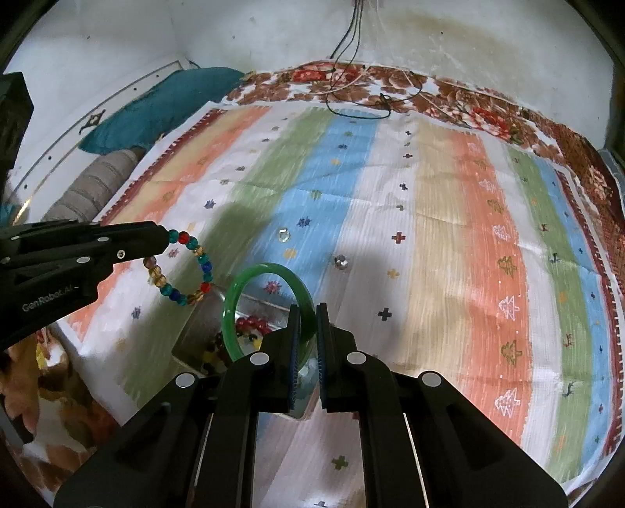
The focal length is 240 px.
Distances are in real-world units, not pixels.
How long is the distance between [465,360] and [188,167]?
0.652 meters

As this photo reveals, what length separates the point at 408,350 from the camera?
0.235m

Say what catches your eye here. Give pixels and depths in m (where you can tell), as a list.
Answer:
- green bangle (250, 297)
- beaded bracelet (188, 270)
- teal pillow (156, 106): 0.593 m
- striped bedsheet (449, 235): 0.318 m
- floral blanket (488, 113): 0.528 m
- small metal tray (195, 336): 0.224 m

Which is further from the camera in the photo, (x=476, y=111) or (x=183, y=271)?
(x=476, y=111)

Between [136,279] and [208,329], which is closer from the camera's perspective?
[208,329]

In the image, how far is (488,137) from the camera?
0.492 meters

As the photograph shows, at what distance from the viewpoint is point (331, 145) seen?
48.6 cm

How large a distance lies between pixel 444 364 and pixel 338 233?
225 millimetres

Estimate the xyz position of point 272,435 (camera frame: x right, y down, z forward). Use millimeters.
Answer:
(-39, 182, 190)

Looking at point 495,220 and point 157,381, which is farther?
point 495,220

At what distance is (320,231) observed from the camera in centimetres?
34.9

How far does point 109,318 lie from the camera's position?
0.276 meters

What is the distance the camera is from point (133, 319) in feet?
0.903

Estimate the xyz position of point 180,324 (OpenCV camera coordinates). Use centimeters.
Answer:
(-17.0, 9.0, 26.9)

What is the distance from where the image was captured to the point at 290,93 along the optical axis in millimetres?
698

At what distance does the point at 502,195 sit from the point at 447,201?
162mm

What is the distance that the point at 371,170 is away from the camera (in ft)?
1.348

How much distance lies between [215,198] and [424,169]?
0.403 m
